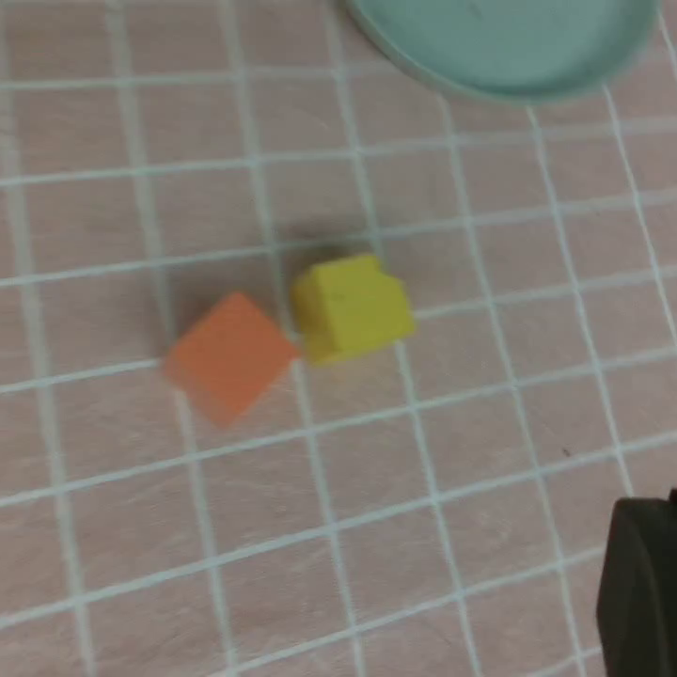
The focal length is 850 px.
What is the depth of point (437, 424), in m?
0.363
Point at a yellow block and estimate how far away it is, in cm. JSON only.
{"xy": [350, 306], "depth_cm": 32.4}
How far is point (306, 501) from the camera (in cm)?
33.8
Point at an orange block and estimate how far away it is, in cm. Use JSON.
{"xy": [228, 352], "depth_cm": 30.5}
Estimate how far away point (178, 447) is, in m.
0.327
